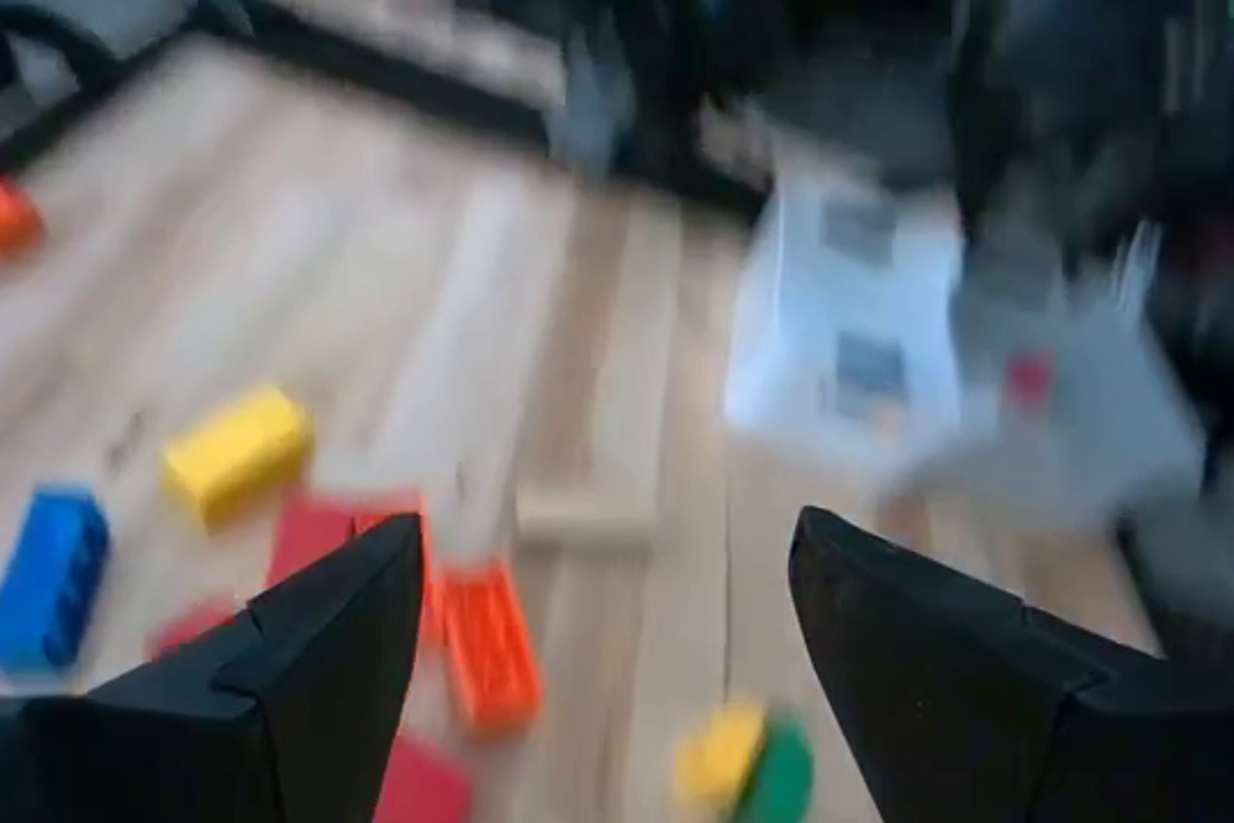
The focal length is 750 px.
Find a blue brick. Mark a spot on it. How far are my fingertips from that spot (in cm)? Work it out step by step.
Where the fingertips would meet: pixel (604, 551), depth ≈ 11.0 cm
Blue brick: pixel (56, 566), depth ≈ 27.0 cm
Forward = object depth - fingertip depth = 27.0 - 11.0 = 16.0 cm
Right of the fingertips ≈ -18.6 cm
Down from the fingertips ≈ 3.4 cm
Distance = √(forward² + right² + down²) = √(16.0² + (-18.6)² + 3.4²) = 24.8 cm
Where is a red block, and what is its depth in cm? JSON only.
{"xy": [423, 789], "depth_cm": 26.0}
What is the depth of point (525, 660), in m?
0.31
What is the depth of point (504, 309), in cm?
47.7
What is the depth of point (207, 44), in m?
0.57
